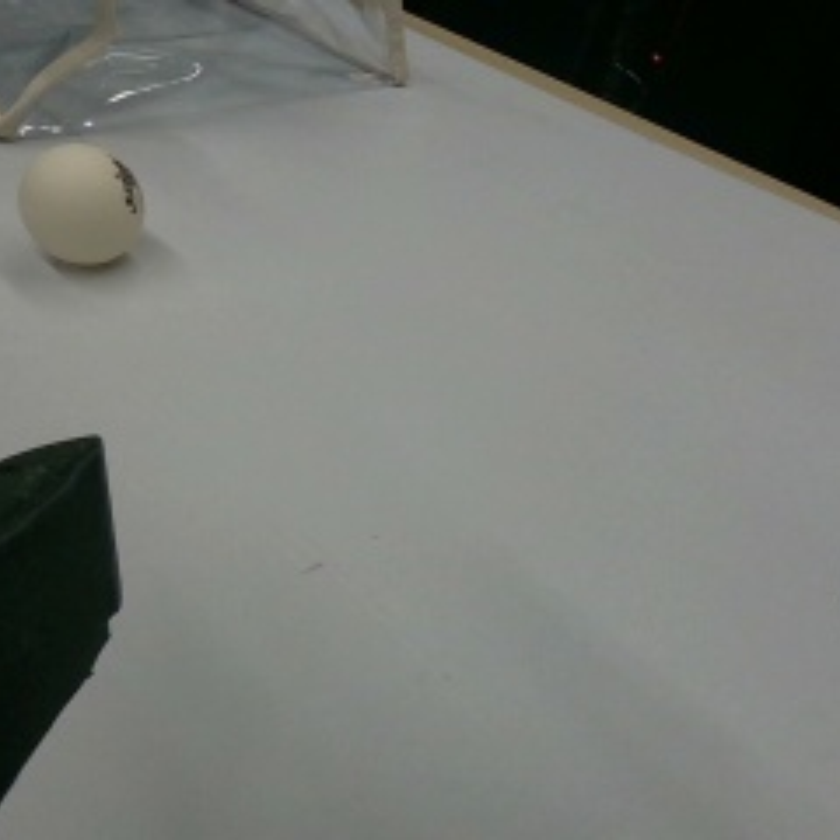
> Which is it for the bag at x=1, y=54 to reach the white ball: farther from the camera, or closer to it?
closer
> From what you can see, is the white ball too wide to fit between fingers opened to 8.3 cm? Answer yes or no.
no
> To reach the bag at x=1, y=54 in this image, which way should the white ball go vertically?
up
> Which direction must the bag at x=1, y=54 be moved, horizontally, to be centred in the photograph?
right
